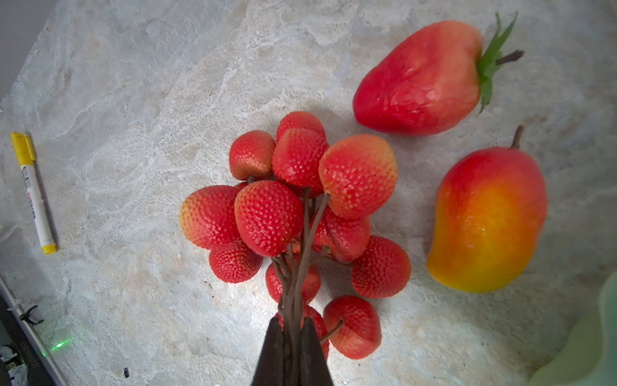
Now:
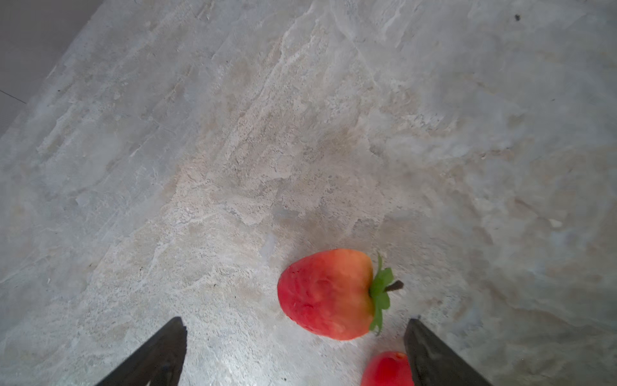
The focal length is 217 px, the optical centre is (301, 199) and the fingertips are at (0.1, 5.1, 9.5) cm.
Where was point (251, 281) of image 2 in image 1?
[323, 102]
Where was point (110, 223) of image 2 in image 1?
[180, 51]
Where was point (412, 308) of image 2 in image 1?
[506, 126]
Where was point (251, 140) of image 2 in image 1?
out of view
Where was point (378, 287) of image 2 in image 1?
[487, 62]
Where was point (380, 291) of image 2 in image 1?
[491, 64]
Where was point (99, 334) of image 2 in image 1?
[172, 153]
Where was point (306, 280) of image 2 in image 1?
[398, 57]
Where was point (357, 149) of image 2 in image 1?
out of view
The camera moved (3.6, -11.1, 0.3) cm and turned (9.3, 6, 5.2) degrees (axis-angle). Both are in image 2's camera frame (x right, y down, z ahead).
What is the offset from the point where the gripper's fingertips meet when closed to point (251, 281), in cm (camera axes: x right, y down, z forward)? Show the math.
Same point in image 1: (323, 102)
Lens distortion: small, but non-square pixels can throw off triangulation
Estimated depth ≈ 18.6 cm
Right of the camera ≈ -4.3 cm
Down from the camera ≈ 6.5 cm
Offset = (right, down, depth) − fingertips = (-4.3, 6.5, 18.6) − (0.1, 5.1, 9.5) = (-4.4, 1.4, 9.1) cm
Between the fingers? no
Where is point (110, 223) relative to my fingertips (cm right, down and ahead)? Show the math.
Same point in image 1: (180, 51)
Lens distortion: small, but non-square pixels can throw off triangulation
Estimated depth ≈ 21.5 cm
Right of the camera ≈ -19.0 cm
Down from the camera ≈ 2.2 cm
Offset = (right, down, depth) − fingertips = (-19.0, 2.2, 21.5) − (0.1, 5.1, 9.5) = (-19.1, -2.9, 12.0) cm
Between the fingers? no
